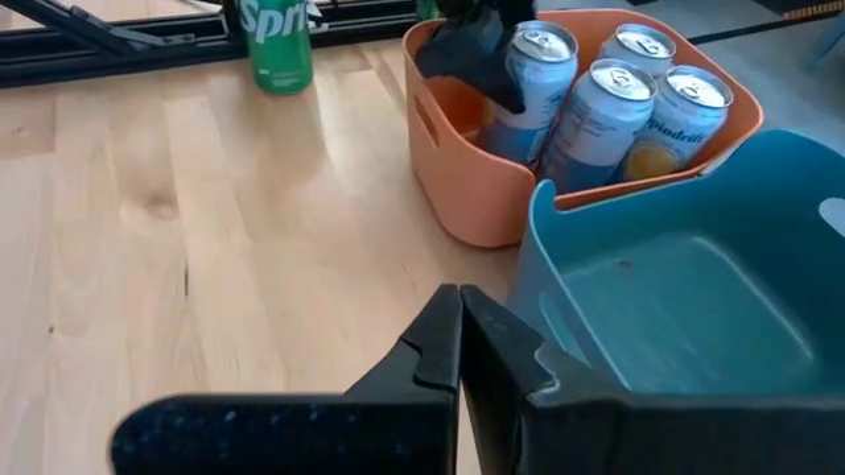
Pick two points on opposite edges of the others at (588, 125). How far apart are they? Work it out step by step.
Physical size ≈ 6.3 cm
Edges: (561, 112), (630, 145)
Size in the image = √((630 − 561)² + (145 − 112)²) = 76 px
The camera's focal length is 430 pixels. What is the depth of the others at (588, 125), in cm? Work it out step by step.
Depth = focal length × physical size ÷ size in the image = 430 × 6.3 ÷ 76 = 35.6 cm
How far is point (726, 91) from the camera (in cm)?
35.2
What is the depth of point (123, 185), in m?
0.382
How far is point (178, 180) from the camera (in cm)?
39.2
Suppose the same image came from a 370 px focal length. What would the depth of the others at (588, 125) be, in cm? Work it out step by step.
Depth = focal length × physical size ÷ size in the image = 370 × 6.3 ÷ 76 = 30.7 cm
